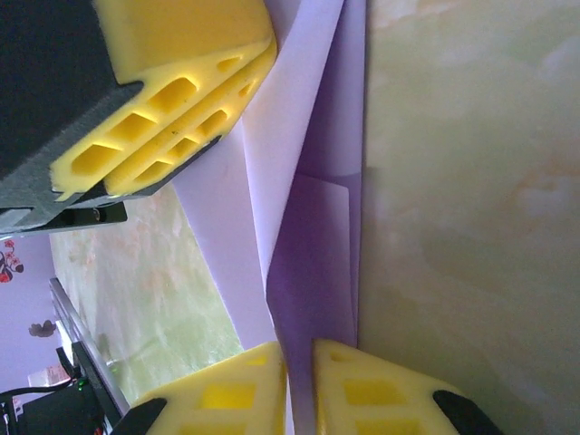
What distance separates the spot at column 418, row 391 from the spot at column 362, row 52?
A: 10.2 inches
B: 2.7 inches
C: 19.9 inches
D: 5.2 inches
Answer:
B
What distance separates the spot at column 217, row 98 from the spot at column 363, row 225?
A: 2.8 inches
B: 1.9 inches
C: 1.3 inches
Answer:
B
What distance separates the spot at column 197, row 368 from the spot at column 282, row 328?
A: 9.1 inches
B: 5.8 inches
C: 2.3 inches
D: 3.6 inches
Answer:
D
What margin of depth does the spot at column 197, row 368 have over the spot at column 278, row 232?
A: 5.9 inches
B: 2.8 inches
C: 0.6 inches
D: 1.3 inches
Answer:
B
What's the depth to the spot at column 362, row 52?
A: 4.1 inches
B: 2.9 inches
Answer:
B
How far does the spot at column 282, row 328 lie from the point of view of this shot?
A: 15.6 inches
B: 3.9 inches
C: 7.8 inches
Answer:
B
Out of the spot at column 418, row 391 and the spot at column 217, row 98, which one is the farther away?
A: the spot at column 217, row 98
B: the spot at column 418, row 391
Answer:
A
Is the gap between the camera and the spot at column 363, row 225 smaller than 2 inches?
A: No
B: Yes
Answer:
A
